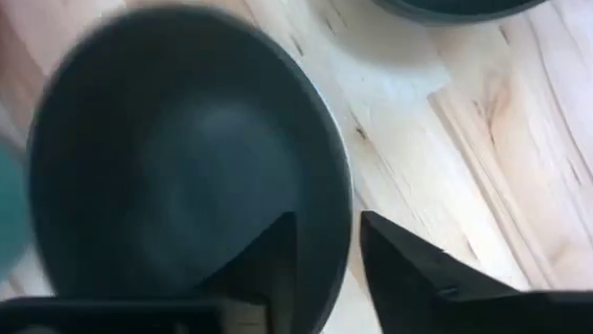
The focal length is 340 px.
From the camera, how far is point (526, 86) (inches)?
approximately 9.3 in

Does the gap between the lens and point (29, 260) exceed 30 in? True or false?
false

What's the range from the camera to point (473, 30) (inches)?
approximately 9.2 in

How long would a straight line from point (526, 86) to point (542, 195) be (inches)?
approximately 3.1 in

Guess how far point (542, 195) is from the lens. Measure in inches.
approximately 9.6 in

